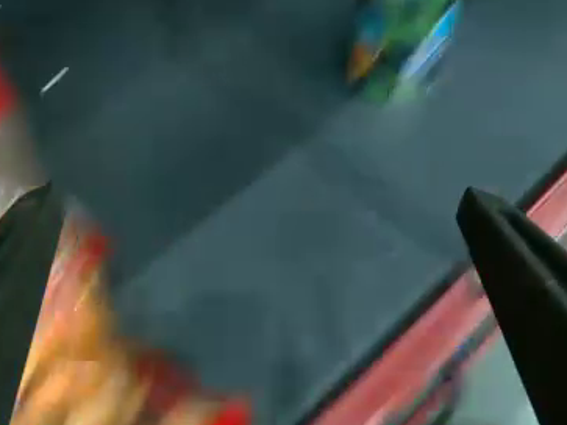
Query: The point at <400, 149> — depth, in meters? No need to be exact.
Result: 0.37 m
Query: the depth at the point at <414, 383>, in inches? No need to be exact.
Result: 12 in
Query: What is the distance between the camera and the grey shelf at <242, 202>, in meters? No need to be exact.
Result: 0.35 m
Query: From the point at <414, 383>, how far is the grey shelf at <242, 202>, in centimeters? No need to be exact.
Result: 15 cm
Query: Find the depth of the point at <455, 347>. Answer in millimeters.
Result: 309 mm
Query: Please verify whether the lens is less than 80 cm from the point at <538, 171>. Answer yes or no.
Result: yes
